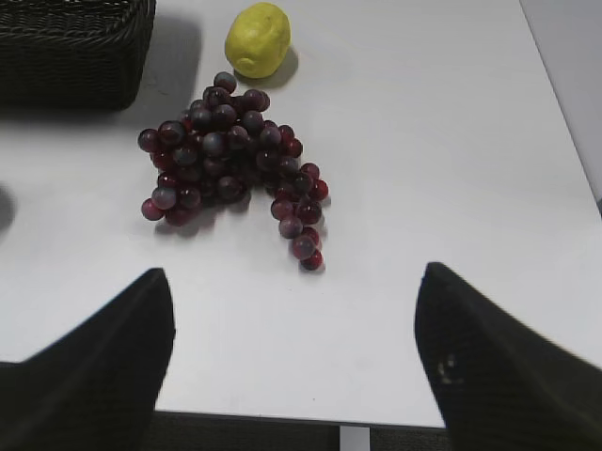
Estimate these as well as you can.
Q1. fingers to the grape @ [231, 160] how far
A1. Around 301mm, I'd say.

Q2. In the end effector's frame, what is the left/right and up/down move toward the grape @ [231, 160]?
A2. You'd move 54mm to the left and 56mm down.

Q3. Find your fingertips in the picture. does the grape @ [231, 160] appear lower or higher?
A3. In the picture, the grape @ [231, 160] appears higher than the fingertips.

